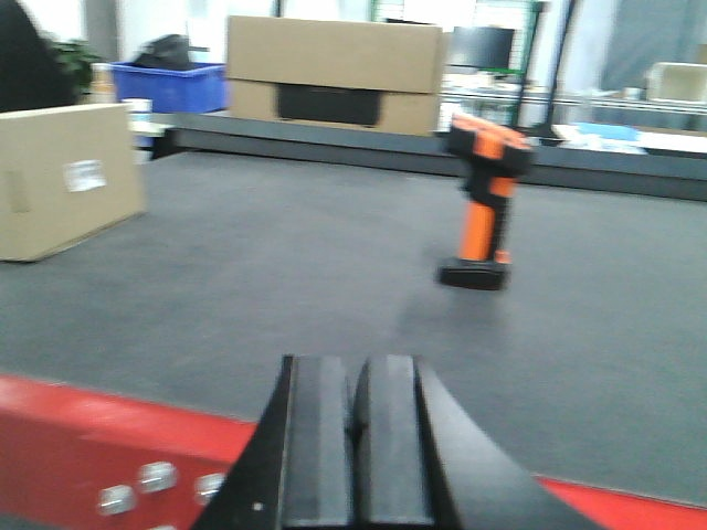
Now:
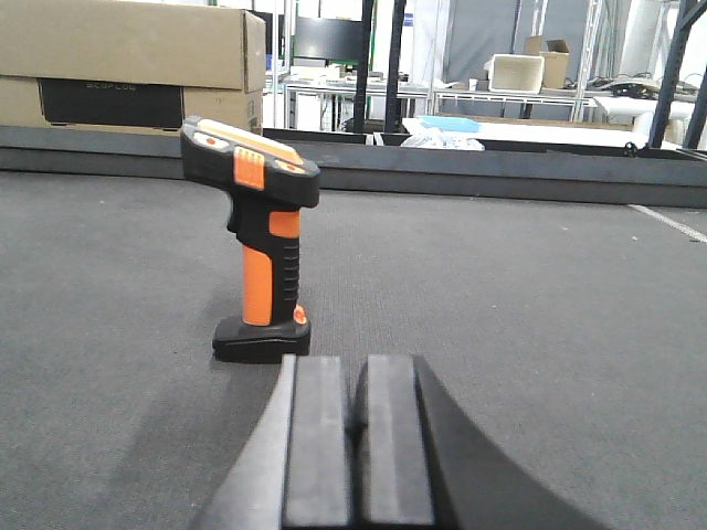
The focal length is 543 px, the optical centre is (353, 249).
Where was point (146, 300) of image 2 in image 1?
[378, 244]
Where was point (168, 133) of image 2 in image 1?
[366, 128]
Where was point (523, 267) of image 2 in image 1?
[686, 251]
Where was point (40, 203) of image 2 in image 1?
[278, 178]
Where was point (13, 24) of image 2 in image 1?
[260, 40]
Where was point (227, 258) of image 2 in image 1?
[427, 224]
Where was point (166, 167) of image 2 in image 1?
[366, 156]
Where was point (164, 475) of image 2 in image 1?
[426, 334]
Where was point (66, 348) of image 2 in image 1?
[337, 265]
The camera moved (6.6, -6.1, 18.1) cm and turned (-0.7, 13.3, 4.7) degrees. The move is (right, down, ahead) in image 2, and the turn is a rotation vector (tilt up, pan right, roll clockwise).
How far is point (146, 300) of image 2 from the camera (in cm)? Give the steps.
In image 1: (378, 244)
Lens distortion: small
Without the rotation = (378, 244) rotated by (0.7, -13.3, -4.7) degrees = (250, 240)
Shift in x = 250 − 146 = 104 px
Pixels from centre = 250 − 353 = -103 px
Depth = (focal length × move right − pixels from centre × move ahead) ÷ shift = (543 × 6.6 − (-103) × 18.1) ÷ 104 = (3583.8 − (-1864.3)) ÷ 104 = 5448.1 ÷ 104 = 52.4 cm
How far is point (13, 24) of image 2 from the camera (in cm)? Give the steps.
In image 1: (260, 40)
Lens distortion: small
Without the rotation = (260, 40) rotated by (0.7, -13.3, -4.7) degrees = (102, 31)
Shift in x = 102 − 13 = 89 px
Pixels from centre = 102 − 353 = -251 px
Depth = (focal length × move right − pixels from centre × move ahead) ÷ shift = (543 × 6.6 − (-251) × 18.1) ÷ 89 = (3583.8 − (-4543.1)) ÷ 89 = 8126.9 ÷ 89 = 91.3 cm
